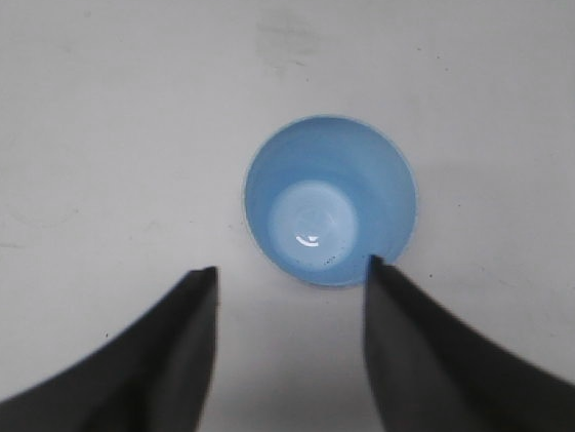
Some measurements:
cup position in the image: 329,199
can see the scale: False.
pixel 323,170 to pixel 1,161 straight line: 7.3 inches.
